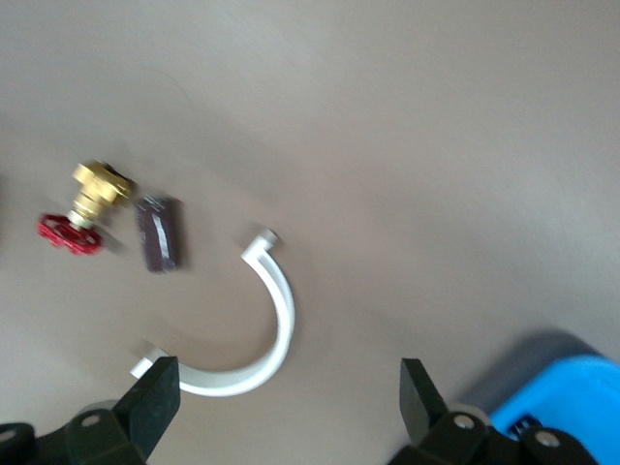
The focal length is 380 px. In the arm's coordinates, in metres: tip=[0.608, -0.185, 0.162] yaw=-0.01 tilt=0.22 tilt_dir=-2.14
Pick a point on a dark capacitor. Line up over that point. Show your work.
Dark capacitor: pixel (156, 212)
Going straight down, the gripper lands at: (323, 256)
Error right in the picture ≈ -0.137 m
Error up in the picture ≈ 0.043 m
Picture right, in the arm's axes = (cos(yaw), sin(yaw)) = (cos(-0.01), sin(-0.01)) = (1.000, -0.010)
Picture up, in the arm's axes = (-sin(yaw), cos(yaw)) = (0.010, 1.000)
Move = error right × picture right + error up × picture up = -0.137 × (1.000, -0.010) + 0.043 × (0.010, 1.000) = (-0.137, 0.044) m
Target = tip + move = (0.608, -0.185) + (-0.137, 0.044) = (0.471, -0.141) m
Distance to move = √((-0.137)² + 0.044²) = 0.144 m
Lined up already (within 0.02 m)? 0.144 ≥ 0.02, so no
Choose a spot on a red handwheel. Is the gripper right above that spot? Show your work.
Red handwheel: pixel (82, 241)
Going straight down, the gripper lands at: (323, 256)
Error right in the picture ≈ -0.202 m
Error up in the picture ≈ 0.019 m
Picture right, in the arm's axes = (cos(yaw), sin(yaw)) = (cos(-0.01), sin(-0.01)) = (1.000, -0.010)
Picture up, in the arm's axes = (-sin(yaw), cos(yaw)) = (0.010, 1.000)
Move = error right × picture right + error up × picture up = -0.202 × (1.000, -0.010) + 0.019 × (0.010, 1.000) = (-0.202, 0.021) m
Target = tip + move = (0.608, -0.185) + (-0.202, 0.021) = (0.406, -0.164) m
Distance to move = √((-0.202)² + 0.021²) = 0.203 m
Lined up (within 0.02 m)? 0.203 ≥ 0.02, so no
